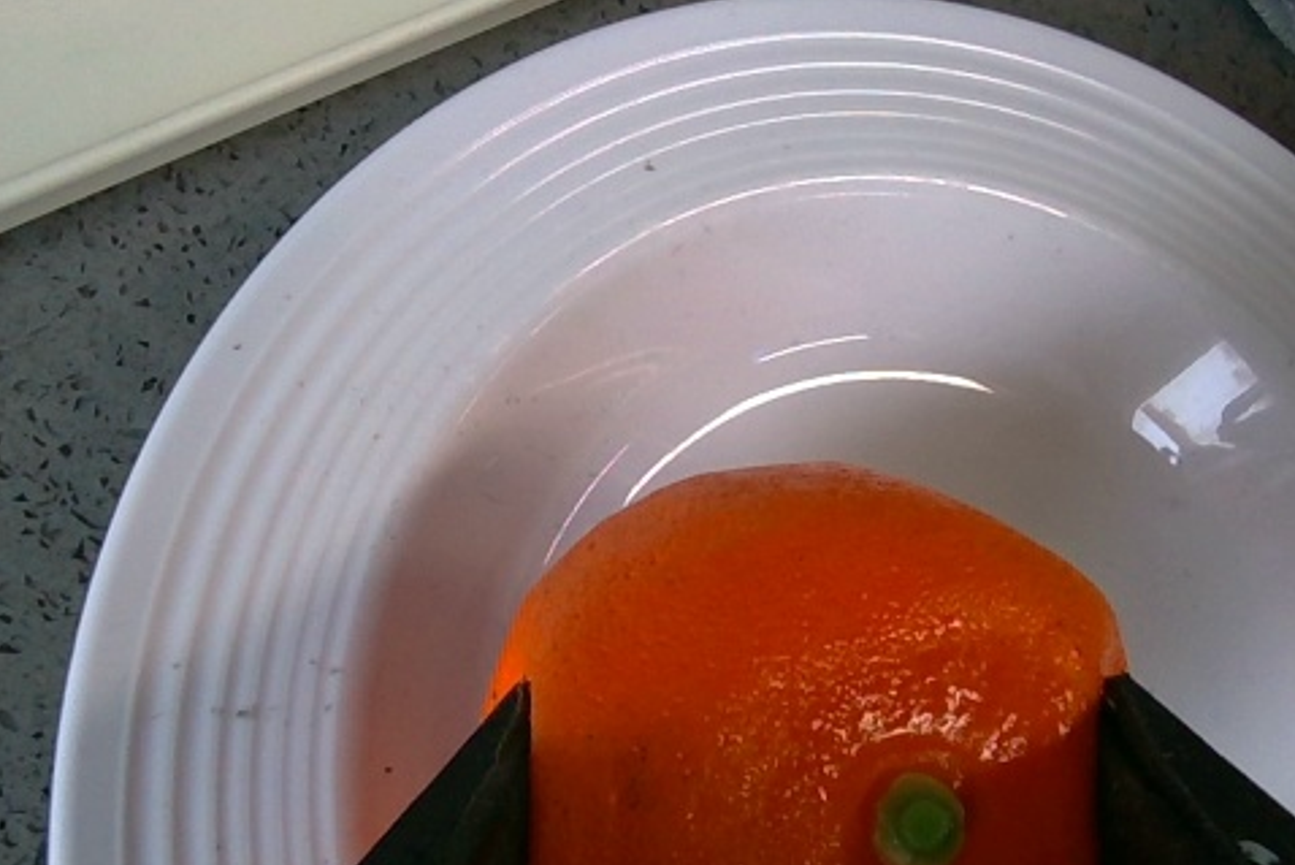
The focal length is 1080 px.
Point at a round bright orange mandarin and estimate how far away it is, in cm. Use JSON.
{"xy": [814, 860], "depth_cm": 8.6}
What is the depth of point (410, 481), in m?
0.135
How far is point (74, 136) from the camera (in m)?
0.166
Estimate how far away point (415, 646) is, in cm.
13.5
